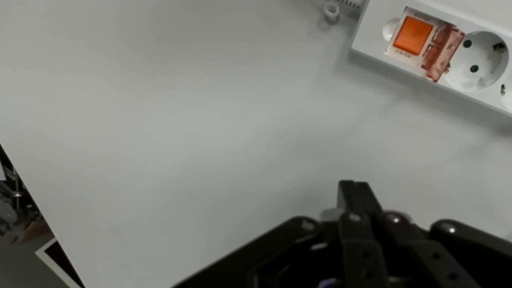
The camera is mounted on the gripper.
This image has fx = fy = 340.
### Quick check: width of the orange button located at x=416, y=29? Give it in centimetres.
2.1 centimetres.

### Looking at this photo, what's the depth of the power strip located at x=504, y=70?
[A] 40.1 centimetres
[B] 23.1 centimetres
B

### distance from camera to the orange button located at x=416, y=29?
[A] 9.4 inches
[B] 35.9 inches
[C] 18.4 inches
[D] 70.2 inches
A

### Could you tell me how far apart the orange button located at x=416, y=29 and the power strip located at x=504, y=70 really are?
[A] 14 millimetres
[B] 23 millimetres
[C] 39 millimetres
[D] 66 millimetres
D

